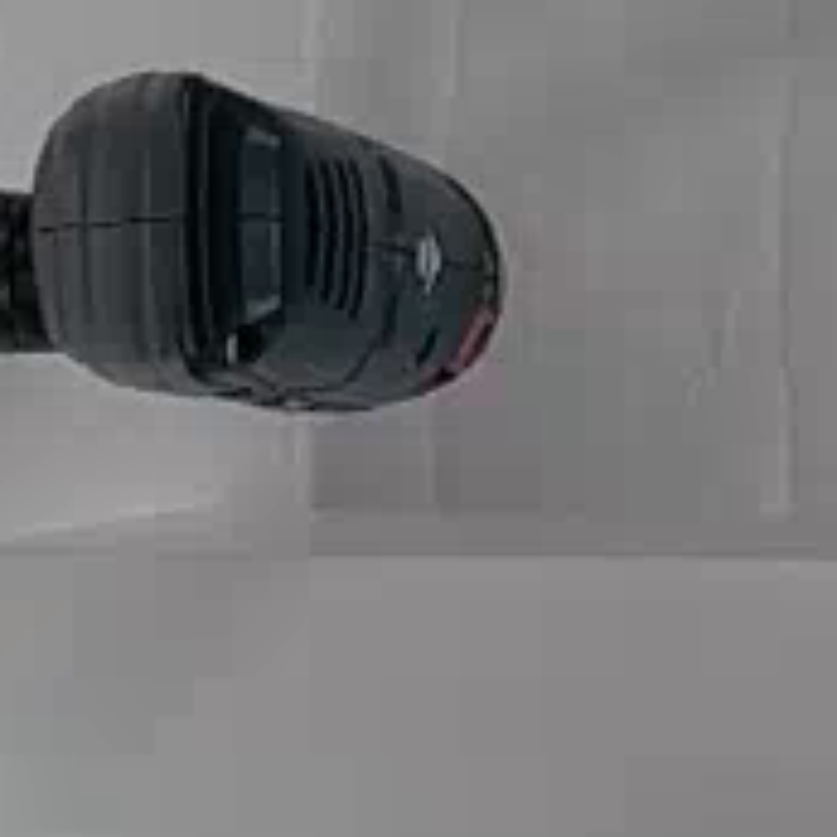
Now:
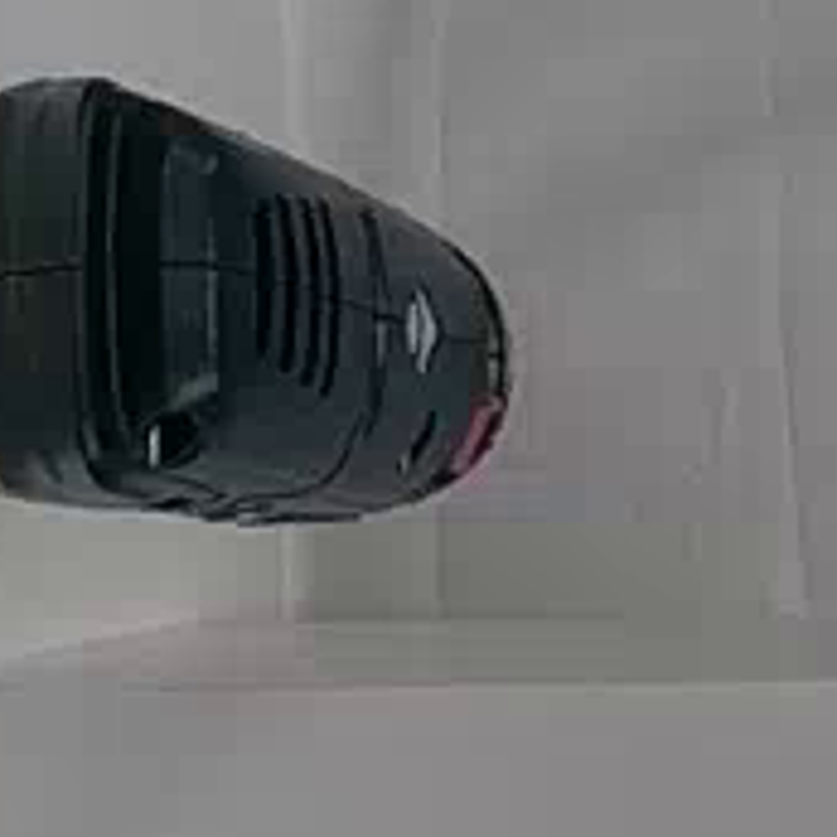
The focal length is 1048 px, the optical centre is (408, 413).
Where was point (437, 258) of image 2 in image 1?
[443, 197]
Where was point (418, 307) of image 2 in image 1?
[427, 242]
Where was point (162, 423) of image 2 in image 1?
[238, 332]
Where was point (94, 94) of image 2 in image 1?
[189, 86]
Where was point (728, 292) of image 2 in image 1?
[728, 209]
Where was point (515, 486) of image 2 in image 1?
[518, 394]
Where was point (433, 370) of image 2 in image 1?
[437, 291]
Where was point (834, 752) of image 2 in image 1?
[770, 614]
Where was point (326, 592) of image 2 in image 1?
[337, 493]
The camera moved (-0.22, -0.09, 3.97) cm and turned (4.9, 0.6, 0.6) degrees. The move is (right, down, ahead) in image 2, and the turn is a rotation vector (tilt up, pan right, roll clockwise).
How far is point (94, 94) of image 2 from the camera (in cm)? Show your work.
Same point in image 1: (189, 86)
Lens distortion: small
With the camera's turn undone = (189, 86) rotated by (-4.9, -0.6, -0.6) degrees = (180, 184)
Disparity in y = 184 - 94 = 90 px
Pixels from centre = 184 - 413 = -229 px
Depth = (focal length * move down - pixels from centre * move ahead) / disparity = (1048 * (-0.09) - (-229) * 3.97) / 90 = (-94.32 - (-909.13)) / 90 = 814.81 / 90 = 9.1 cm
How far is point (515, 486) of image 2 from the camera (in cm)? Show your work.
Same point in image 1: (518, 394)
Lens distortion: small
With the camera's turn undone = (518, 394) rotated by (-4.9, -0.6, -0.6) degrees = (507, 483)
Disparity in x = 507 - 515 = -8 px, too small to triangulate
Estimated depth ~ 86.0 cm
